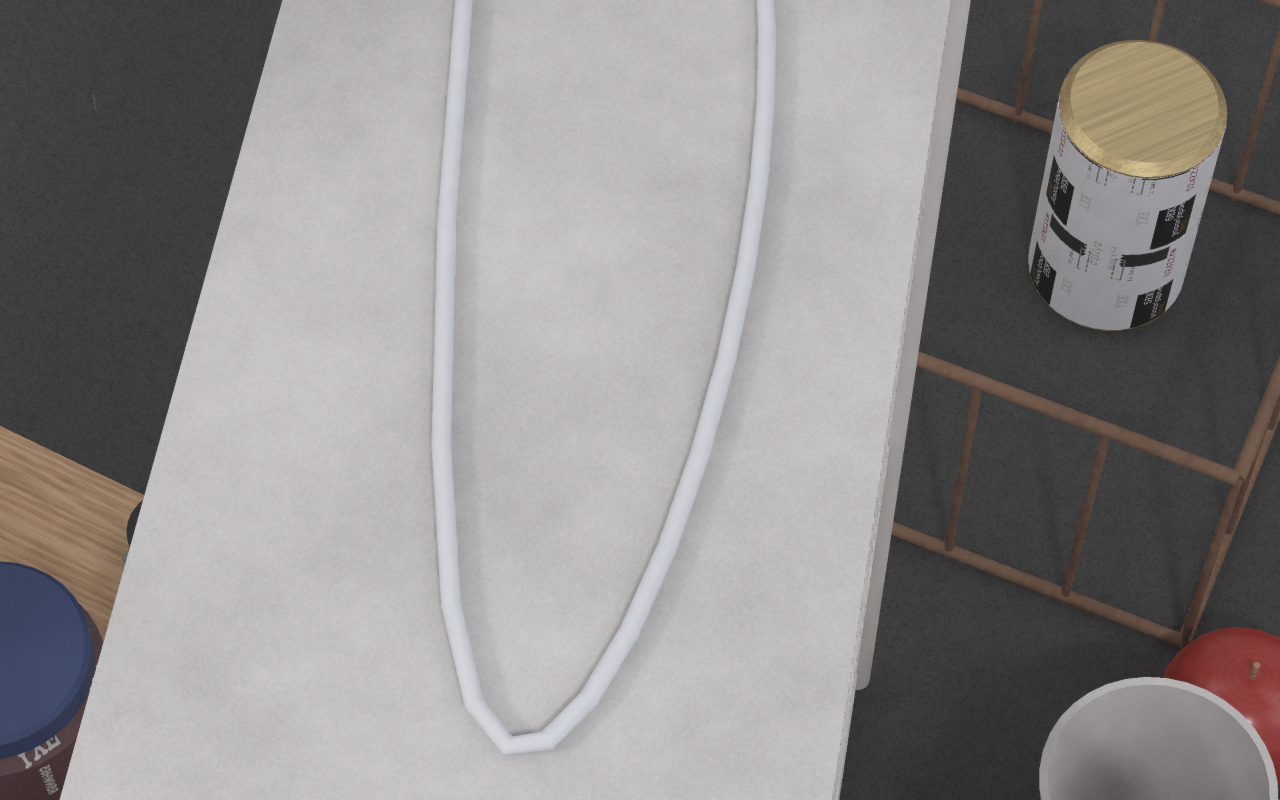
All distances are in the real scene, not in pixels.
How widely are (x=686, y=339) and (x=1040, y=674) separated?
60.2 cm

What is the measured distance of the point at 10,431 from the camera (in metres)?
1.34

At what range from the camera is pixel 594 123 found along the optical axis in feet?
2.44

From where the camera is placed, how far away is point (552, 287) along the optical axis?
723mm

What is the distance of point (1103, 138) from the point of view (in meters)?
1.27

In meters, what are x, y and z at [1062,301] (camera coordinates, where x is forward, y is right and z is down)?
(1.357, 0.176, -0.041)

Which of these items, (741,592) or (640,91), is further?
(640,91)

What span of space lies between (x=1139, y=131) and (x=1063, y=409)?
0.14 meters

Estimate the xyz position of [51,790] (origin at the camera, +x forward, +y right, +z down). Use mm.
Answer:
(1184, -214, 142)

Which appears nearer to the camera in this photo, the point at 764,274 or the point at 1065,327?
the point at 764,274

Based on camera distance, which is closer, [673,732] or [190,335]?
[673,732]

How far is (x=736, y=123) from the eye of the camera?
0.74 meters

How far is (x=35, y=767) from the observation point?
45.81 inches

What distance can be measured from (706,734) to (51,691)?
537 mm

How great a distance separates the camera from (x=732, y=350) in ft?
2.33

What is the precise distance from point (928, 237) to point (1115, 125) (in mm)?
291

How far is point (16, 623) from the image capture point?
1169 millimetres
